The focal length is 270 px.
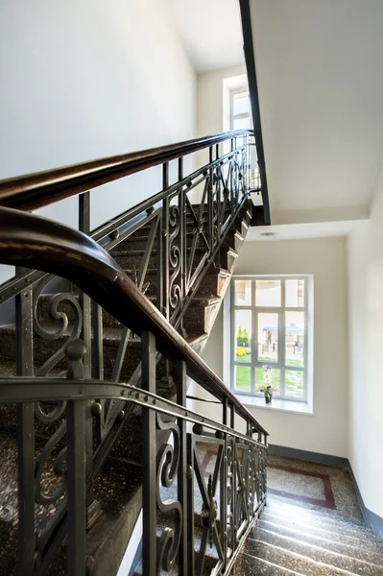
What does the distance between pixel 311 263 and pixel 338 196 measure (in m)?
1.53

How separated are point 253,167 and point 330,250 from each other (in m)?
1.74

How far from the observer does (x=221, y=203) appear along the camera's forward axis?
2.23 meters

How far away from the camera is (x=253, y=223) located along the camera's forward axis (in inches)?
122

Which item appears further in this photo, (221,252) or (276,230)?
(276,230)

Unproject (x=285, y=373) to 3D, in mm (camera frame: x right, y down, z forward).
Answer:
(1559, 1424, 4512)

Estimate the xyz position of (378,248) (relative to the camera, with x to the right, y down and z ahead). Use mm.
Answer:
(1705, -363, 2479)

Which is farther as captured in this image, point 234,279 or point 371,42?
point 234,279

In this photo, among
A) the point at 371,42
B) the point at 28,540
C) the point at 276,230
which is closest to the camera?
the point at 28,540

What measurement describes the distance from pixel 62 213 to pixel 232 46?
4.00m

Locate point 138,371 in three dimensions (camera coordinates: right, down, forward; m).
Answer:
(-0.20, 0.31, 1.01)

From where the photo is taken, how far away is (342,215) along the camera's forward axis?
2.87 metres

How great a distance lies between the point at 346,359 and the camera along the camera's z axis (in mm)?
3936

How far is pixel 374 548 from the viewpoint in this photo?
1919 mm

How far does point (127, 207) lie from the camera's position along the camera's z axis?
2.80 metres

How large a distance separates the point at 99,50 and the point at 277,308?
3.95 meters

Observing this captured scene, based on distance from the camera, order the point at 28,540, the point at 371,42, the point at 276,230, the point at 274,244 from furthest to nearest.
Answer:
the point at 274,244 → the point at 276,230 → the point at 371,42 → the point at 28,540

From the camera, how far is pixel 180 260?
132 centimetres

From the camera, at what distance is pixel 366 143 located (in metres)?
2.22

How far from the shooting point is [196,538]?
173 centimetres

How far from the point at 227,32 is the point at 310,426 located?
5824 mm

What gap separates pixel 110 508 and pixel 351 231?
3893 mm

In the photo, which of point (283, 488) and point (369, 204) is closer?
point (369, 204)
